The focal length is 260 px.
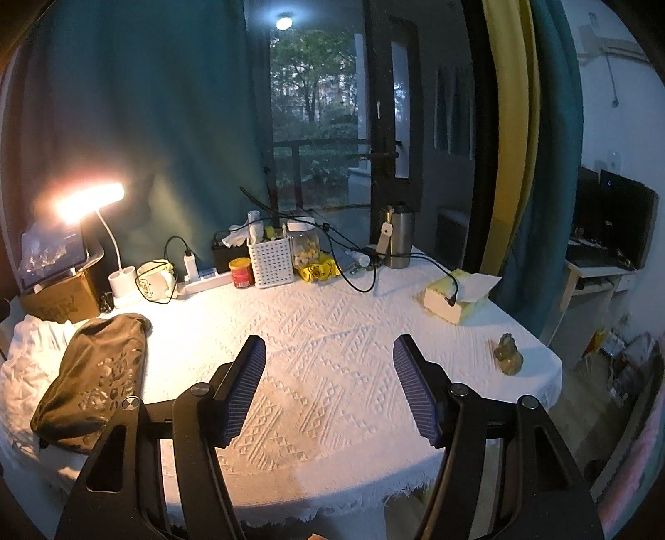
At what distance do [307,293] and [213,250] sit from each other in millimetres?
269

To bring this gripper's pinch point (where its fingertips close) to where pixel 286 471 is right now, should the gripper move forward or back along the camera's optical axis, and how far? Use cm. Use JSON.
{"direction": "forward", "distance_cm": 9.3}

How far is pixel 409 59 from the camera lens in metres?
1.418

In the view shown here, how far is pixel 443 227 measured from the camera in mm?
2165

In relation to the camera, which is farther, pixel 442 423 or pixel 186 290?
pixel 186 290

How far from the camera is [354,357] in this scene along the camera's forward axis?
386 millimetres

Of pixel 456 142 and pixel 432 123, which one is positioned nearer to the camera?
pixel 456 142

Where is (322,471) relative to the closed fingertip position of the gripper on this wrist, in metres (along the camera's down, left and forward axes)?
(0.187, 0.009, 0.093)

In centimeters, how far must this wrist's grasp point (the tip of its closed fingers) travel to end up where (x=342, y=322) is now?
34.2

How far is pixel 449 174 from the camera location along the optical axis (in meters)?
1.863

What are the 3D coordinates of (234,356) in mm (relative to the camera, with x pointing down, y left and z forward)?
(145, 162, 401)

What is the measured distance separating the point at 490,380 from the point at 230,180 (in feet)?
2.159

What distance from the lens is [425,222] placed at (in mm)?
2262

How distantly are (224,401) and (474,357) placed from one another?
15.33 inches

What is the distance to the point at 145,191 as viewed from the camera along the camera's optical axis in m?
0.478

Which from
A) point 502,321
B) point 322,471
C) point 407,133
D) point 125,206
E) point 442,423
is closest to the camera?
point 442,423

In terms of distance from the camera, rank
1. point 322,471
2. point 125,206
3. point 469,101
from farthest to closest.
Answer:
point 469,101 → point 125,206 → point 322,471

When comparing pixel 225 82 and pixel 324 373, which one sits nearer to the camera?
pixel 324 373

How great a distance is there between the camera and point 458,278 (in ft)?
1.520

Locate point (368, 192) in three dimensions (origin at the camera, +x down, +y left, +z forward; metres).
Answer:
(-0.241, -0.119, 0.756)

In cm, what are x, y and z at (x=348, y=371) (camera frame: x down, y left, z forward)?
(14.9, -2.8, 35.9)

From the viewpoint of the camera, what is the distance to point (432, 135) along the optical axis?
68.66 inches

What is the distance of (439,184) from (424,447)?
2185mm

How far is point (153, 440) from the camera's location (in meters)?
0.053

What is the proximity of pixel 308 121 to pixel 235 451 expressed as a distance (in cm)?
71.7

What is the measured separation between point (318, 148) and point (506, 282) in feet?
2.758

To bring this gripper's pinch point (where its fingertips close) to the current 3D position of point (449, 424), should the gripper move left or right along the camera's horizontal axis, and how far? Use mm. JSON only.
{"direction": "right", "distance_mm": 36}
